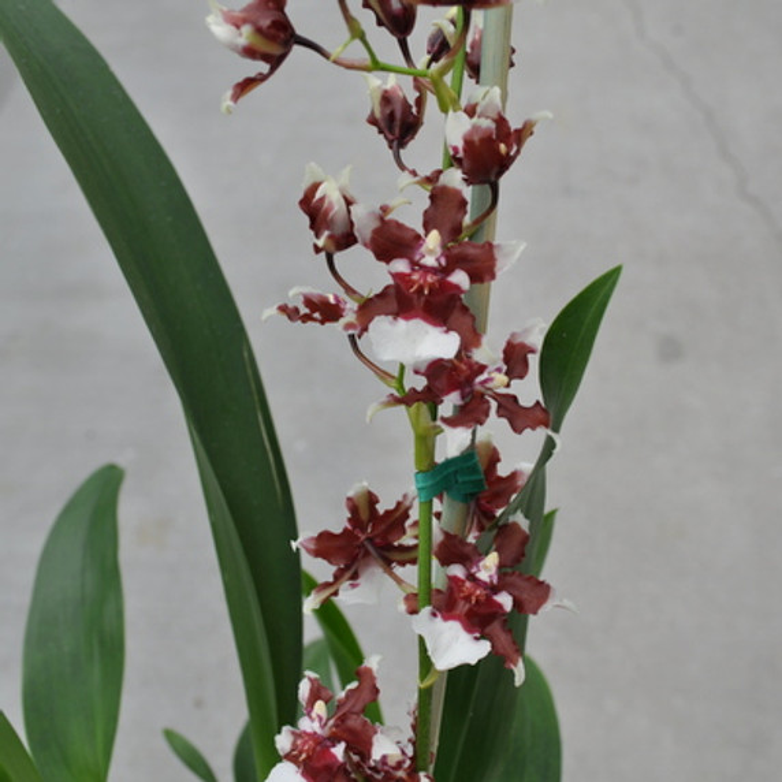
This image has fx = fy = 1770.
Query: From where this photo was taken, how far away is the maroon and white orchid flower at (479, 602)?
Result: 43.2 cm
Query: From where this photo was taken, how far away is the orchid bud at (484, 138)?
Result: 39.1 cm
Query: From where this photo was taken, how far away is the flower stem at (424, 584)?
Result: 44.5 cm
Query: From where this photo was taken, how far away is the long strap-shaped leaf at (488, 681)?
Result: 48.3 cm
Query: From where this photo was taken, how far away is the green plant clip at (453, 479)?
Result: 44.6 cm
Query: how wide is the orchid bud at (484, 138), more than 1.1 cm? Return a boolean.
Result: True
